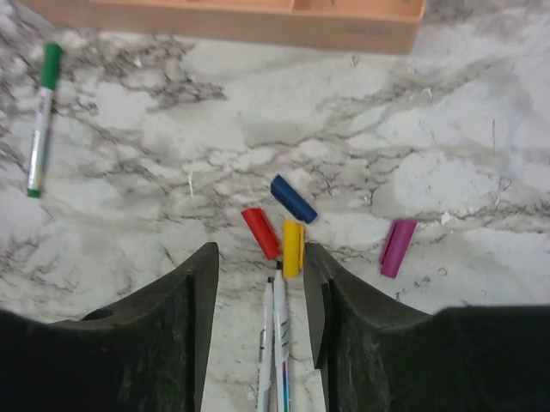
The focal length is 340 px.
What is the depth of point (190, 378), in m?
0.095
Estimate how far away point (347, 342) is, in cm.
6.5
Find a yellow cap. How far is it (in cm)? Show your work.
Pixel: (293, 231)
Edges: (293, 221), (293, 276)
Size in pixels = 276 - 221 = 55 px
True size ~ 4.0 cm
Depth = focal length * true size / size in pixels = 340 * 4.0 / 55 = 24.7 cm
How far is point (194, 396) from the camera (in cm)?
10.0
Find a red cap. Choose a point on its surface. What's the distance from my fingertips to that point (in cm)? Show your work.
Where the fingertips would meet: pixel (261, 249), depth ~ 14.9 cm
Red cap: pixel (254, 216), depth ~ 25.1 cm
Forward = object depth - fingertip depth = 25.1 - 14.9 = 10.2 cm
Right of the fingertips ~ -0.9 cm
Down from the fingertips ~ -1.1 cm
Total distance = sqrt(forward**2 + right**2 + down**2) = sqrt(10.2**2 + (-0.9)**2 + (-1.1)**2) = 10.3 cm
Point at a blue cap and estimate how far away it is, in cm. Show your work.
Pixel: (284, 192)
Edges: (272, 181), (312, 221)
Size in pixels = sqrt((312 - 272)**2 + (221 - 181)**2) = 57 px
True size ~ 4.1 cm
Depth = focal length * true size / size in pixels = 340 * 4.1 / 57 = 24.5 cm
